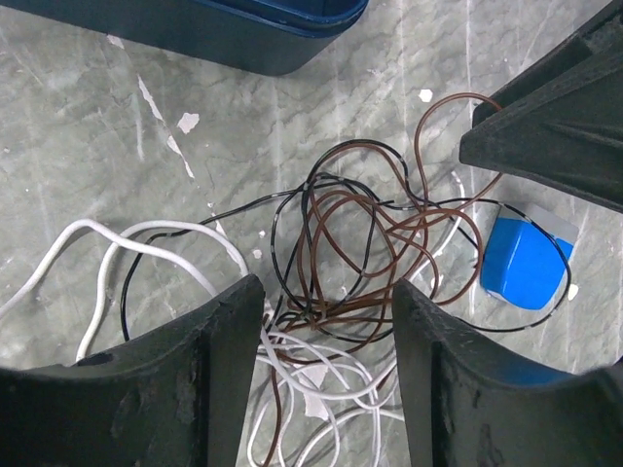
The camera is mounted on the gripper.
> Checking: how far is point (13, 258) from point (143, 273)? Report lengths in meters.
roughly 0.043 meters
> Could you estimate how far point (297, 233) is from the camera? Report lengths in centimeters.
It's about 18.9 centimeters away.
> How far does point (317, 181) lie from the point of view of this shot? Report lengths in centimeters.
That's 18.9 centimeters.
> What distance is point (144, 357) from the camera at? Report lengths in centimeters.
Looks like 8.0 centimeters.
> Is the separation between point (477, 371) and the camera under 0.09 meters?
Yes
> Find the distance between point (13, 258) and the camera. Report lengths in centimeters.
Somewhere near 15.5 centimeters.
